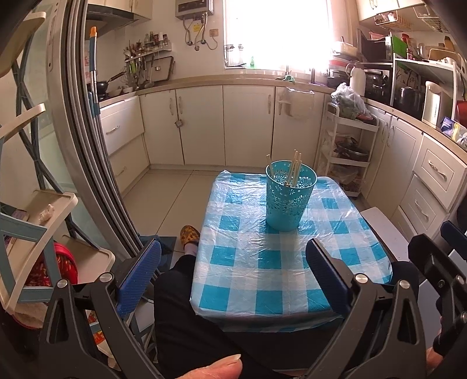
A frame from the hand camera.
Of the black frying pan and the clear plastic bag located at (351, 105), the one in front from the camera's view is the clear plastic bag.
